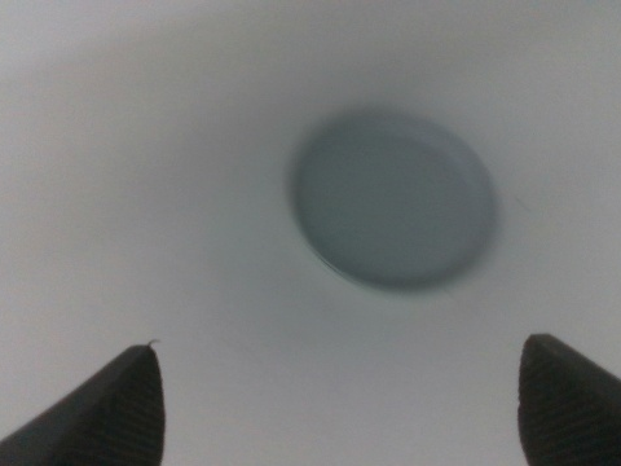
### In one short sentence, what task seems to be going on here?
The gripper seems to be over a pale surface near a round dish, perhaps about to pick it up.

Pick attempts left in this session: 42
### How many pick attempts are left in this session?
42 pick attempts

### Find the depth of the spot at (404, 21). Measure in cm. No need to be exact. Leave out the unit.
66

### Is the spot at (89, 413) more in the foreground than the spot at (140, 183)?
yes

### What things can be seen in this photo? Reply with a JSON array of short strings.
["round grey dish", "pale flat surface", "two dark gripper fingers"]

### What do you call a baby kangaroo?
A joey

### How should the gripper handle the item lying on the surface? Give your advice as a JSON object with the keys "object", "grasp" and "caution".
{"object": "round grey dish", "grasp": "pinch the rim with one finger inside and one outside", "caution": "close gently and keep it level when lifting"}

